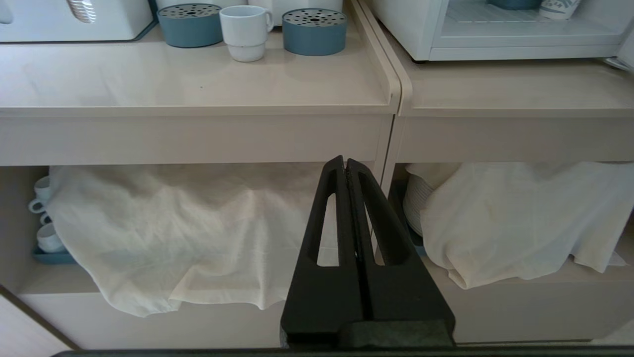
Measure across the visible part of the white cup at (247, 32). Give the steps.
Physical size ~ 7.4 cm
Edge pixels: (223, 35), (269, 31)
Apparent size = sqrt((269 - 223)**2 + (35 - 31)**2) = 46 px
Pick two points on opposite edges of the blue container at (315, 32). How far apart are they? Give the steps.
Physical size ~ 11.0 cm
Edge pixels: (283, 32), (345, 32)
Apparent size = 345 - 283 = 62 px
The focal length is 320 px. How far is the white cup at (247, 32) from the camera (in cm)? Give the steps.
Distance from the camera = focal length * physical size / apparent size = 320 * 7.4 / 46 = 51.5 cm
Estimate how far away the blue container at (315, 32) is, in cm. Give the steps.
Distance from the camera = focal length * physical size / apparent size = 320 * 11.0 / 62 = 56.8 cm
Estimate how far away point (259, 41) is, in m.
0.527
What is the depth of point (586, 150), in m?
0.514
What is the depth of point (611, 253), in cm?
78.0
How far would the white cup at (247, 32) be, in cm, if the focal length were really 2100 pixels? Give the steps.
Distance from the camera = focal length * physical size / apparent size = 2100 * 7.4 / 46 = 337.8 cm
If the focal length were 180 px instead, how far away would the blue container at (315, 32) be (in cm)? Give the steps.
Distance from the camera = focal length * physical size / apparent size = 180 * 11.0 / 62 = 31.9 cm
